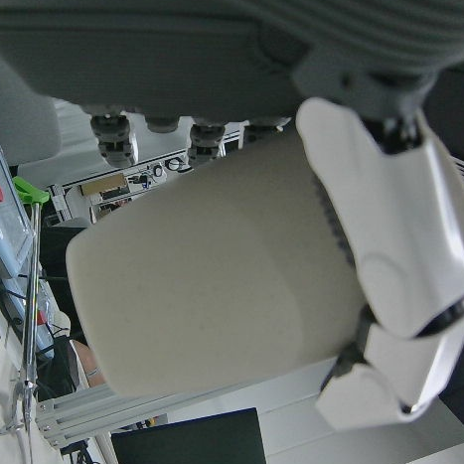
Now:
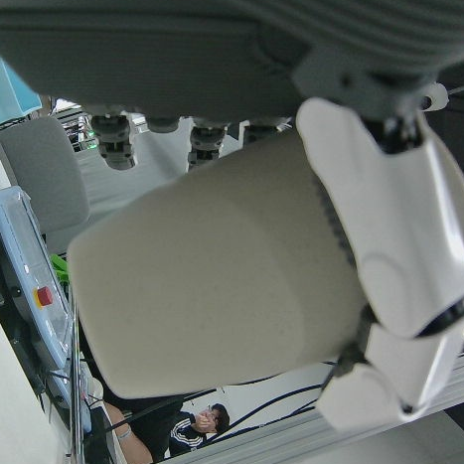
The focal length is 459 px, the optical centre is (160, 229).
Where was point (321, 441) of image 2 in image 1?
hidden
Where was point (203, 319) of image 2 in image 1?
moved
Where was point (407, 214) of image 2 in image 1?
moved
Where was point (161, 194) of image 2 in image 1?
moved
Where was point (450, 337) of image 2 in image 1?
on the gripper
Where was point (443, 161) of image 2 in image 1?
on the gripper
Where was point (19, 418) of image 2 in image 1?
out of view
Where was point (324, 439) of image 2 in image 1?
hidden
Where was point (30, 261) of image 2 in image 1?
out of view
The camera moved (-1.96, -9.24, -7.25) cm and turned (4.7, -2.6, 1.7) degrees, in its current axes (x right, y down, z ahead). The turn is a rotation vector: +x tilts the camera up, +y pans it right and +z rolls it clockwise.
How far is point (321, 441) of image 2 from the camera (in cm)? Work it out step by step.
In image 1: hidden, so can't triangulate
Estimated depth ≈ 70.2 cm
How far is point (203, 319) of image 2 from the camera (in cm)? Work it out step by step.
In image 1: it moved, so can't triangulate
Estimated depth ≈ 11.0 cm
